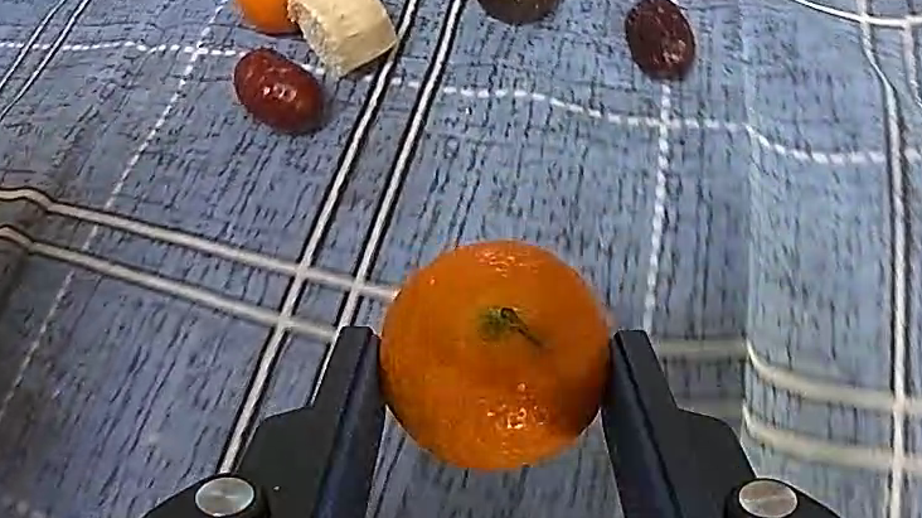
Q1. Excluding the object nearer the right edge of the view, which one remains, the orange mandarin at 495,353 or the pale cut chunk?
A1. the pale cut chunk

Q2. When the orange mandarin at 495,353 is pulled away from the pale cut chunk, which side of the orange mandarin at 495,353 goes last, right or left?
A2. left

Q3. In a camera coordinate system whose z axis points into the scene, would the orange mandarin at 495,353 sit at a lower z than the pale cut chunk?
A3. yes

Q4. Moving straight at a fixed speed, which of the orange mandarin at 495,353 or the pale cut chunk would take the camera fewer seconds to touch?
A4. the orange mandarin

